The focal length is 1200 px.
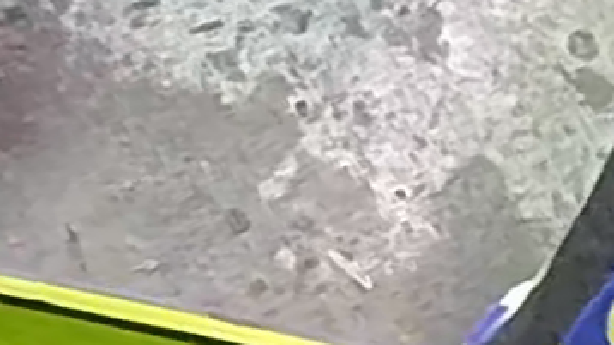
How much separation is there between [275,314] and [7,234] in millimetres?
290

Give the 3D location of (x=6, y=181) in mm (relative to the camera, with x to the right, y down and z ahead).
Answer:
(-321, 9, 1257)

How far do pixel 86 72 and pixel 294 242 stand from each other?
11.88 inches

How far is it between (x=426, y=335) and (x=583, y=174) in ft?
0.846

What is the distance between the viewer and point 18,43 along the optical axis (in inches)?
51.82

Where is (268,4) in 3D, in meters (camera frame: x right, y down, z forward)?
(-0.045, -0.193, 1.382)

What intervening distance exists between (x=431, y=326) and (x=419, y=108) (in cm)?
25.3

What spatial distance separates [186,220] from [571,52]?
0.487m

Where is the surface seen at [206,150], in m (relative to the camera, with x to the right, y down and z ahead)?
(-0.108, -0.024, 1.290)

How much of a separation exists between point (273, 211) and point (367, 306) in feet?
0.452

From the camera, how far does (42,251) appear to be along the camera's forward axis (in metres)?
1.215

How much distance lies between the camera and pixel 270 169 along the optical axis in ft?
4.209

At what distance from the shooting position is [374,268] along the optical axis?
125.4 centimetres

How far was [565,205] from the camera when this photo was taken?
1.308m

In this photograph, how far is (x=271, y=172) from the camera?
128.2 cm

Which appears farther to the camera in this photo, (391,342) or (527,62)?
(527,62)

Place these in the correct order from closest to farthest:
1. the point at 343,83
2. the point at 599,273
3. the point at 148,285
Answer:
the point at 599,273 → the point at 148,285 → the point at 343,83

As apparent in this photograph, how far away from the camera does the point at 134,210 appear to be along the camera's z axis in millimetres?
1245

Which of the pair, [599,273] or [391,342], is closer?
[599,273]

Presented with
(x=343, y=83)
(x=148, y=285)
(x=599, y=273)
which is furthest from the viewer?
(x=343, y=83)

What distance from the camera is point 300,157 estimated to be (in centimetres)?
130.0

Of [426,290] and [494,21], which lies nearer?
[426,290]

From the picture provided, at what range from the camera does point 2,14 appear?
1.334m
